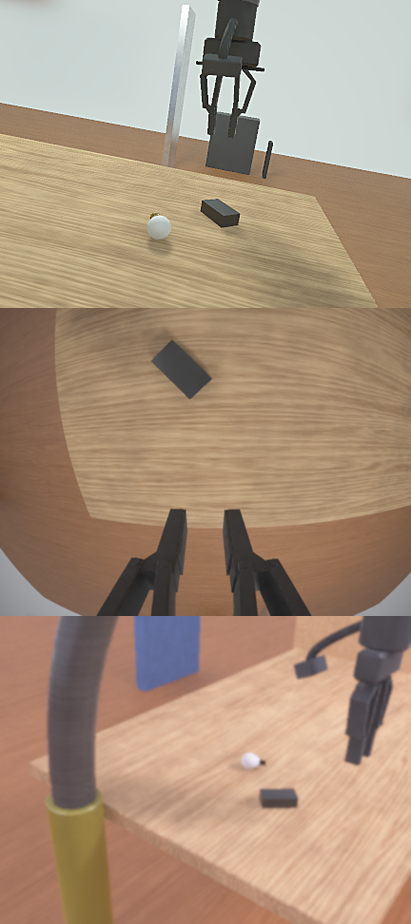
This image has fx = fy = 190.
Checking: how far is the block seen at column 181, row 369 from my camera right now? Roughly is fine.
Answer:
The range from the camera to the block seen at column 181, row 369 is 18 cm.
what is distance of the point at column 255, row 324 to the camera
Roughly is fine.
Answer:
The point at column 255, row 324 is at a depth of 17 cm.
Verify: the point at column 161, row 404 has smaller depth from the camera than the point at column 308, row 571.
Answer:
yes
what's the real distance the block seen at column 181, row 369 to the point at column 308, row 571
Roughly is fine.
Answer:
As the crow flies, the block seen at column 181, row 369 to the point at column 308, row 571 is 193 cm.
